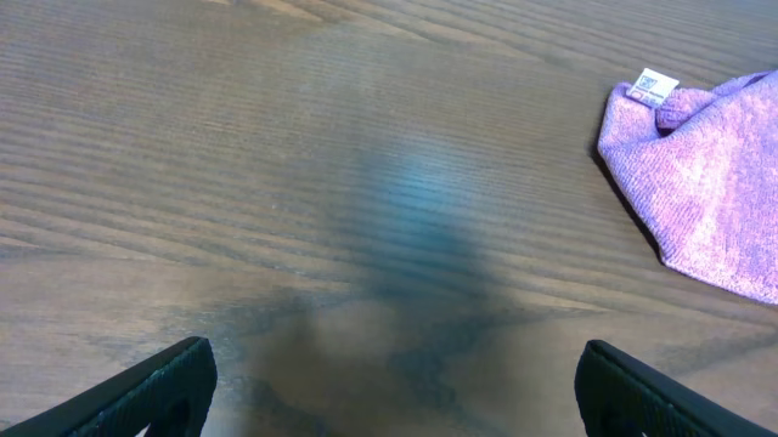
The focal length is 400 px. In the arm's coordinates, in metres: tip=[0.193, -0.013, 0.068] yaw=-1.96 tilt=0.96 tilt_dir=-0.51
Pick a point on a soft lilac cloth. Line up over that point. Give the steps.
Soft lilac cloth: pixel (687, 151)
Spot straight below the gripper: (355, 390)
Error right in the picture ≈ 0.190 m
Error up in the picture ≈ 0.133 m
Picture right, in the arm's axes = (cos(yaw), sin(yaw)) = (cos(-1.96), sin(-1.96)) = (-0.379, -0.925)
Picture up, in the arm's axes = (-sin(yaw), cos(yaw)) = (0.925, -0.379)
Move = error right × picture right + error up × picture up = 0.190 × (-0.379, -0.925) + 0.133 × (0.925, -0.379) = (0.051, -0.226) m
New position = tip + move = (0.193, -0.013) + (0.051, -0.226) = (0.244, -0.239) m
Distance to move = √(0.051² + (-0.226)²) = 0.232 m
Lined up to begin with (within 0.02 m)? 0.232 ≥ 0.02, so no
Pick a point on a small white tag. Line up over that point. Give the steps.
Small white tag: pixel (649, 91)
Spot straight below the gripper: (355, 390)
Error right in the picture ≈ 0.191 m
Error up in the picture ≈ 0.192 m
Picture right, in the arm's axes = (cos(yaw), sin(yaw)) = (cos(-1.96), sin(-1.96)) = (-0.379, -0.925)
Picture up, in the arm's axes = (-sin(yaw), cos(yaw)) = (0.925, -0.379)
Move = error right × picture right + error up × picture up = 0.191 × (-0.379, -0.925) + 0.192 × (0.925, -0.379) = (0.105, -0.249) m
New position = tip + move = (0.193, -0.013) + (0.105, -0.249) = (0.298, -0.262) m
Distance to move = √(0.105² + (-0.249)²) = 0.270 m
Lined up to begin with (within 0.02 m)? 0.270 ≥ 0.02, so no
